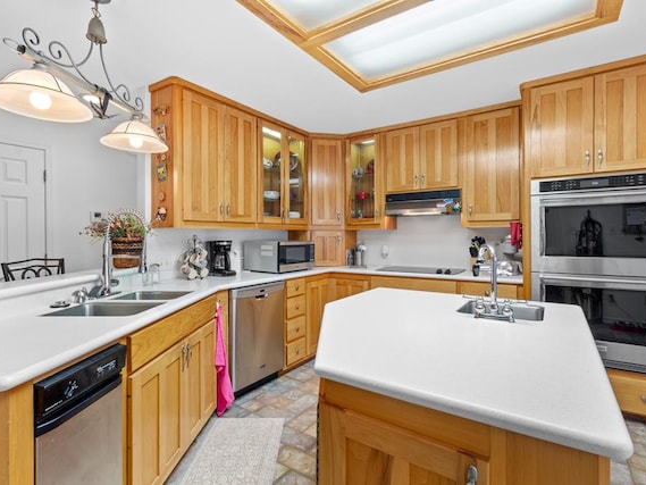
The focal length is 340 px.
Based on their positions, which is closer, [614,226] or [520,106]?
[614,226]

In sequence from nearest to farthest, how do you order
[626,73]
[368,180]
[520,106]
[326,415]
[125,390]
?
[326,415] → [125,390] → [626,73] → [520,106] → [368,180]

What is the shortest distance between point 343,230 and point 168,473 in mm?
2714

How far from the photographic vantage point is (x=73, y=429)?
43.3 inches

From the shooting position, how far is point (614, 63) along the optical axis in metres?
2.28

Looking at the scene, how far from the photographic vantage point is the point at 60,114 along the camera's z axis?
155 cm

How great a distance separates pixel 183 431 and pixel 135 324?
31.3 inches

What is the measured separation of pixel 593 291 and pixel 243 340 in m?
2.49

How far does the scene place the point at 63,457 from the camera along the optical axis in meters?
1.07

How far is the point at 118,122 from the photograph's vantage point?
3586mm

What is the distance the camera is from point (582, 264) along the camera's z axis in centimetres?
236

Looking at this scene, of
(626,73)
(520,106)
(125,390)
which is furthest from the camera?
(520,106)

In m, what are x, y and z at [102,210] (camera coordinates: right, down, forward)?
(-2.60, -0.37, 3.95)

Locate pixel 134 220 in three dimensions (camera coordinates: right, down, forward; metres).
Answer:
(-1.28, -0.15, 2.27)

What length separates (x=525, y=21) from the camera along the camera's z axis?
190 centimetres

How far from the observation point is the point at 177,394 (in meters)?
1.76

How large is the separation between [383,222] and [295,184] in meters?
1.02

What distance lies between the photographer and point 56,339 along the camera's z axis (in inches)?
46.8

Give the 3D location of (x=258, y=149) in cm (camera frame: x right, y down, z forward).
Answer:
(-60, -87, 315)

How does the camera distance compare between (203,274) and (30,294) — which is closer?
(30,294)

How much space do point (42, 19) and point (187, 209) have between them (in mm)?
1288

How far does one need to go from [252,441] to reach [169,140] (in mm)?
2095

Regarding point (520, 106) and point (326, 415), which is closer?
point (326, 415)
